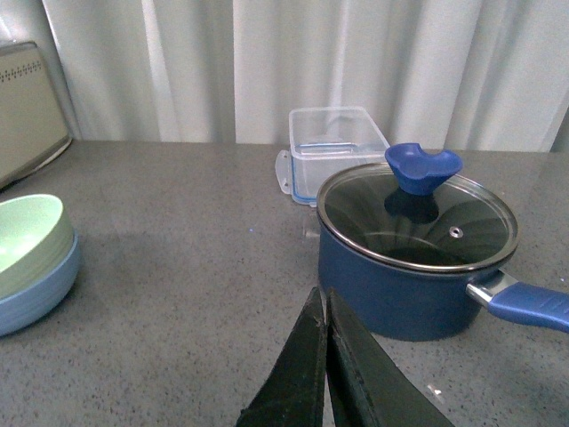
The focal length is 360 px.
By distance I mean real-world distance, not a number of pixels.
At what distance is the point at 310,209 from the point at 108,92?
44.7cm

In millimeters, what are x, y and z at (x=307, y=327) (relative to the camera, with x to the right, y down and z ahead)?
(5, 25, 81)

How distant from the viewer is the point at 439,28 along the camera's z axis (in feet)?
1.826

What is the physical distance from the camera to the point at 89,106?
0.658m

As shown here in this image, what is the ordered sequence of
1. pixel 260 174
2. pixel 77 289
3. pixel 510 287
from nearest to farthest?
1. pixel 510 287
2. pixel 77 289
3. pixel 260 174

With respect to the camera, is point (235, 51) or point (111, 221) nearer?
point (111, 221)

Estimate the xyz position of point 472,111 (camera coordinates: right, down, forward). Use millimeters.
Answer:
(351, -199, 657)

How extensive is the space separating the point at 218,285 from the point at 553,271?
0.363 metres

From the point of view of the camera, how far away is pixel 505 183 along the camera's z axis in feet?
1.835

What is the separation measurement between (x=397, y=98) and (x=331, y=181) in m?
0.382

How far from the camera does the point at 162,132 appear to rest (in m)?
0.694

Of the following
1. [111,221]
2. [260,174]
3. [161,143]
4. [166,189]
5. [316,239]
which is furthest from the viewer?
[161,143]

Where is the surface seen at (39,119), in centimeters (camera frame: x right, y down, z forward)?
(-40.8, -16.3, 58.2)

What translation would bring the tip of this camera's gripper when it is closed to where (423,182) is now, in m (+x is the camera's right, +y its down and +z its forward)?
(0.103, -0.051, 0.183)

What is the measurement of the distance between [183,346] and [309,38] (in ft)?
1.714

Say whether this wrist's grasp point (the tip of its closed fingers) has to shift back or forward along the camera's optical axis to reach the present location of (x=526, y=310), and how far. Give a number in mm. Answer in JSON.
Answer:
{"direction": "forward", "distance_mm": 128}

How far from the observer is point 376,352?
73 millimetres

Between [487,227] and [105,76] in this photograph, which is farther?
[105,76]

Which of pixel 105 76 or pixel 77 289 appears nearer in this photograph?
pixel 77 289

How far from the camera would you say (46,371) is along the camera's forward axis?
0.280 meters

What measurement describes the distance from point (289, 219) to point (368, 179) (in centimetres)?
14.0

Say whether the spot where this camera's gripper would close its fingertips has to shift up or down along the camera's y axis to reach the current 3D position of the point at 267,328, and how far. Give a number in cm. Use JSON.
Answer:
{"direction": "down", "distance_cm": 7.7}

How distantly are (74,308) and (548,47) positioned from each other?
764 mm

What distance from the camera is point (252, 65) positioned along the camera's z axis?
24.08 inches

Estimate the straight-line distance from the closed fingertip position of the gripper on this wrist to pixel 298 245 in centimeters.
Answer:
31.9

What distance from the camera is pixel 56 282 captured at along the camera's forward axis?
0.300m

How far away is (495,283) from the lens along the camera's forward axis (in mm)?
263
